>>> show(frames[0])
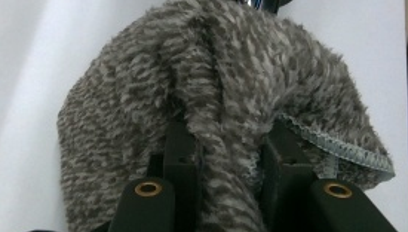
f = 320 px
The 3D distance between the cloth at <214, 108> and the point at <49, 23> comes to 15 cm.
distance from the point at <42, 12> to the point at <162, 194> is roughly 17 cm
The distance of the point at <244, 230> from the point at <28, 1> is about 19 cm.
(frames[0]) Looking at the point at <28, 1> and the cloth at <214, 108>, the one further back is the point at <28, 1>.
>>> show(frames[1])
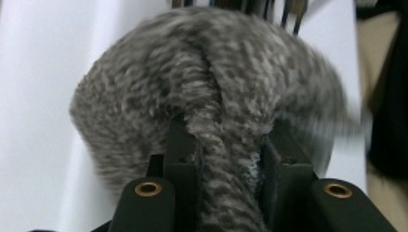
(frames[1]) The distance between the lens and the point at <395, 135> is 32 cm.
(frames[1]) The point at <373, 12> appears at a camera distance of 48 cm.
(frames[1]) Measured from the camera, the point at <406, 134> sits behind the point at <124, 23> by 4 cm.
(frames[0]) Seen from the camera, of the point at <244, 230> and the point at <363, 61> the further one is the point at <363, 61>.
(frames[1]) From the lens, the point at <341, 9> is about 27 cm away.
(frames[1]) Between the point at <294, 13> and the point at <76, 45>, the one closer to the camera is the point at <294, 13>.
